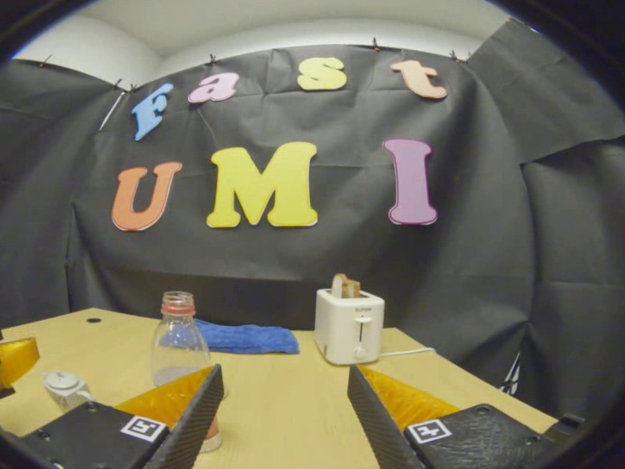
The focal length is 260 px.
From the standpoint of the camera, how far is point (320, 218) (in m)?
0.727

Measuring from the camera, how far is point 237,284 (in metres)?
0.711

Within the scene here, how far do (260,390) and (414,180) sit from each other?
71.1 cm

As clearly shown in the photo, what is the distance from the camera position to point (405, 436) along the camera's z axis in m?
0.057

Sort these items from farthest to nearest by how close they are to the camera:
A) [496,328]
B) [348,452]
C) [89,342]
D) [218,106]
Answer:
[218,106]
[496,328]
[89,342]
[348,452]

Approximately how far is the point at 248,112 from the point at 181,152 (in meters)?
0.290

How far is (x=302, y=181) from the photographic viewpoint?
0.753m

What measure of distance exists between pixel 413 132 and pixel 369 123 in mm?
144

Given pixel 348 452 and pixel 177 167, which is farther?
pixel 177 167

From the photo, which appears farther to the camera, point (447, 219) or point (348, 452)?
point (447, 219)

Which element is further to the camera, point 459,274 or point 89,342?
point 459,274

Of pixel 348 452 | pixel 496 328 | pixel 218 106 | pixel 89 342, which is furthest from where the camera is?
pixel 218 106

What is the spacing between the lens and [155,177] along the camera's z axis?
31.40 inches

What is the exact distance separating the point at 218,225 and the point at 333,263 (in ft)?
1.207

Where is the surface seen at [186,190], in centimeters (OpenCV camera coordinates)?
(-41.2, -18.1, 78.6)

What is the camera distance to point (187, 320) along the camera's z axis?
0.206 metres

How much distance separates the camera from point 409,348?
22.05 inches

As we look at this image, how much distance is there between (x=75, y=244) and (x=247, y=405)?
0.957 meters

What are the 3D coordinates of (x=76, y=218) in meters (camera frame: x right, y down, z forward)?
(-0.922, -0.132, 0.709)

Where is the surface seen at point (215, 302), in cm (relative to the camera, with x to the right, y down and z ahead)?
(-29.0, 22.3, 70.9)

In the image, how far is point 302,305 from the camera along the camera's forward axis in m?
0.700

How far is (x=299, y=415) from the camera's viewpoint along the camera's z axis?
0.883 ft

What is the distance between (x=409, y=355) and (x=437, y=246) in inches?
13.77
